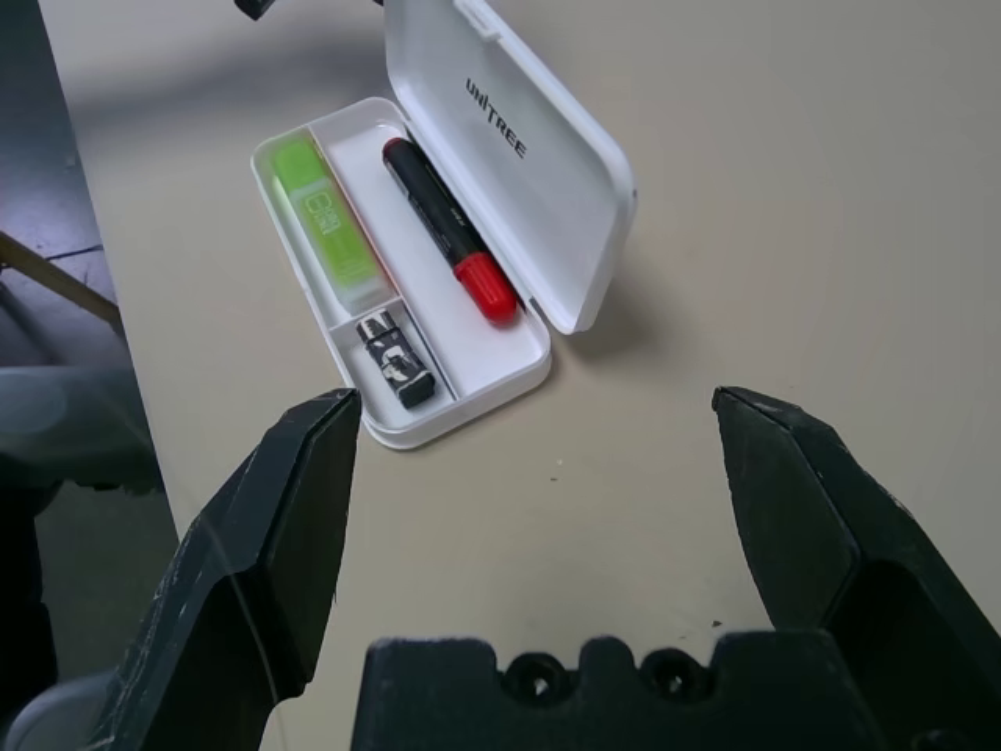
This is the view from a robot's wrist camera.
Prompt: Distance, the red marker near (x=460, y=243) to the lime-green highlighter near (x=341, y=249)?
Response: 6 cm or so.

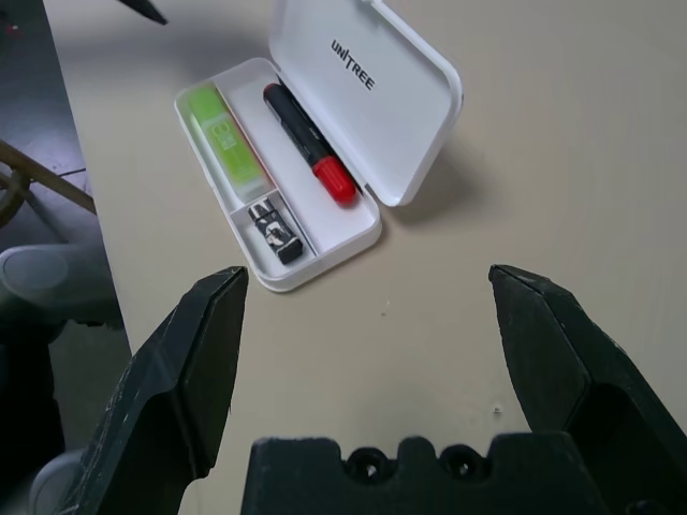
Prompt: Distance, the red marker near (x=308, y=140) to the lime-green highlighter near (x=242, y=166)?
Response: 5 cm or so.

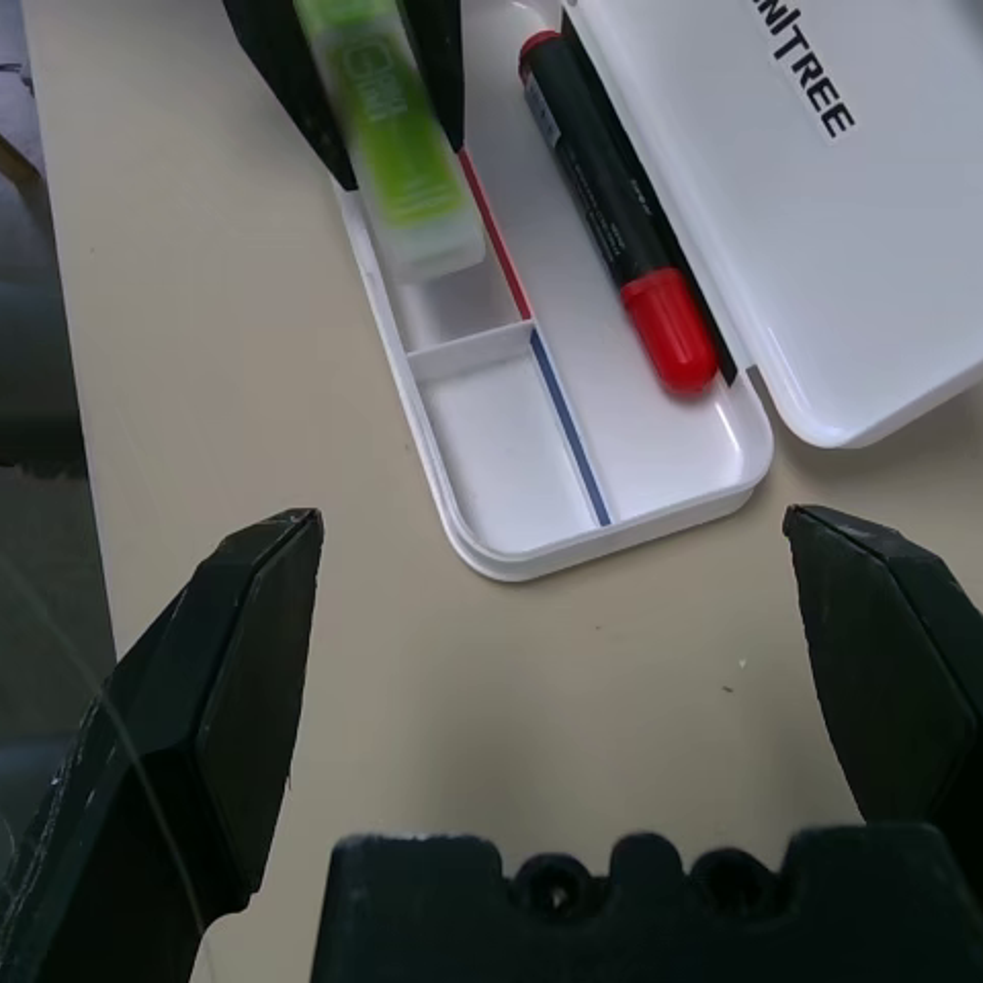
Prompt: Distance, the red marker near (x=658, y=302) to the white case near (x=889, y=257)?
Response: 6 cm or so.

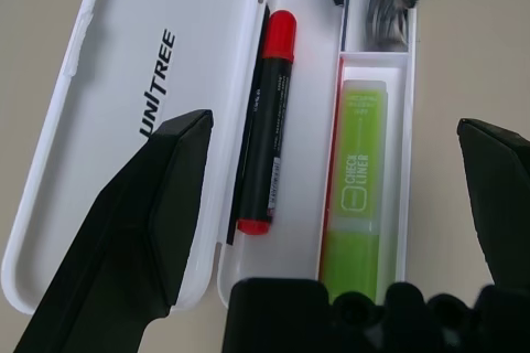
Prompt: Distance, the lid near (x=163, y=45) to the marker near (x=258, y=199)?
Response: 9 cm or so.

